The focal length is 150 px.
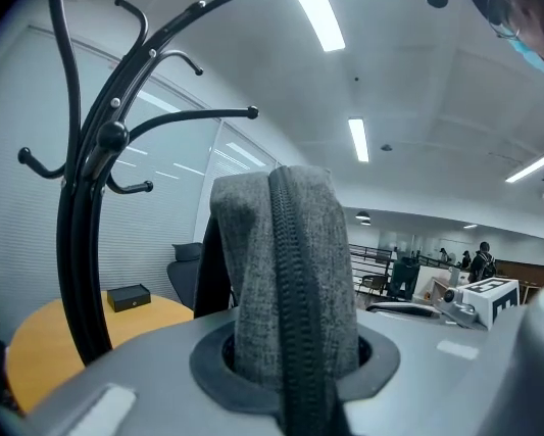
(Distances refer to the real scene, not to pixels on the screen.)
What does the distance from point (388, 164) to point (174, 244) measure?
382.5 cm

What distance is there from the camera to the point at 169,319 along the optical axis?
0.679 meters

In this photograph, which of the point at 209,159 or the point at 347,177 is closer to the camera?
the point at 209,159

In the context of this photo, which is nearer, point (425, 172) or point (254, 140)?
point (254, 140)

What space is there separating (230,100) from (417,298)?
192.53 inches

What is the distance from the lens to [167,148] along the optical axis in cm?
113.8

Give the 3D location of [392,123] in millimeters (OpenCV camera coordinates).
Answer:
(1919, -1609, 1875)

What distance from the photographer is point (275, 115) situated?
7.103 feet

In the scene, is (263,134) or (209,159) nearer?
(209,159)

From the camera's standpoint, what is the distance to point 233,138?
5.458 ft

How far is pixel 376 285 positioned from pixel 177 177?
374.9 centimetres

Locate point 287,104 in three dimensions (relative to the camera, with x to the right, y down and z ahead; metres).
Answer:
(0.217, -1.891, 2.252)

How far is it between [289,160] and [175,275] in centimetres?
239.7

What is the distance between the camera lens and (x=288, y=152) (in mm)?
2581

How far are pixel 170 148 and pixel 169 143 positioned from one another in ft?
0.148

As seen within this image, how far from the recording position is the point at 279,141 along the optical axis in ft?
7.659

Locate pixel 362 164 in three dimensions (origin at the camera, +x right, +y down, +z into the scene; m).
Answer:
(2.010, -1.228, 3.032)

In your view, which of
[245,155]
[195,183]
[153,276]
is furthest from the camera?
[245,155]

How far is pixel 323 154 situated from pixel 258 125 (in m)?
1.779

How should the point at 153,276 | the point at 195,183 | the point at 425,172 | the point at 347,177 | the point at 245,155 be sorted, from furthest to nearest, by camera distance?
the point at 347,177, the point at 425,172, the point at 245,155, the point at 195,183, the point at 153,276

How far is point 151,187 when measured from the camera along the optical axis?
250mm

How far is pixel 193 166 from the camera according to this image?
1.352m

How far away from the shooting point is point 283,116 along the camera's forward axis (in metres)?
2.310
